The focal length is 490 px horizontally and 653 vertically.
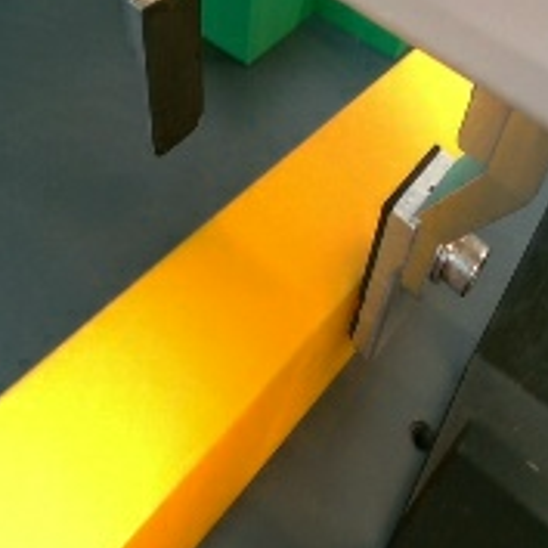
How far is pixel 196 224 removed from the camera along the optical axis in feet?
0.588

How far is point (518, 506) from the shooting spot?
0.285 ft

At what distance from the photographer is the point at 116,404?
0.324ft

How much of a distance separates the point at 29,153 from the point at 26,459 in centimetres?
12.7

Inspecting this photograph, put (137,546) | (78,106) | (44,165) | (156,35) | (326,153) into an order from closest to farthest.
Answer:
(137,546) < (156,35) < (326,153) < (44,165) < (78,106)

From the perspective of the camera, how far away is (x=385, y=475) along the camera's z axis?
0.138m

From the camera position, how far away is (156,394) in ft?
0.332

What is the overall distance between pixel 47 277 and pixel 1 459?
0.078 metres

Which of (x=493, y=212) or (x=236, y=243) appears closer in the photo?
(x=493, y=212)

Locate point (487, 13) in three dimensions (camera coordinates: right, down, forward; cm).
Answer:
(2.5, -2.3, 6.1)

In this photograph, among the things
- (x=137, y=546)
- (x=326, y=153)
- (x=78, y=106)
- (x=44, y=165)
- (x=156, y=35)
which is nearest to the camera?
(x=137, y=546)

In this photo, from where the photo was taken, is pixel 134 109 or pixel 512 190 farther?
pixel 134 109

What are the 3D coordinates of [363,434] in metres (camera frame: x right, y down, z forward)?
(0.026, 0.036, 0.144)

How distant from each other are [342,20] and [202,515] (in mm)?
210

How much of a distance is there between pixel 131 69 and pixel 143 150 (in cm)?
4.5

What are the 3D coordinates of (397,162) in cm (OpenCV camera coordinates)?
(3.6, -2.5, 14.9)

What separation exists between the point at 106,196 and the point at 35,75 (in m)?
0.073

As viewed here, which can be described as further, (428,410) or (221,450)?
(428,410)

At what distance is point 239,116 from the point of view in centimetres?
21.5

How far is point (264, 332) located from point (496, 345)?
0.263 ft

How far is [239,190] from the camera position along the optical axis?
0.191 metres

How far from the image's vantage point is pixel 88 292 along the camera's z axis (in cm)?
15.8

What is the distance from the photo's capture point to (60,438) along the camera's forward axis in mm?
94
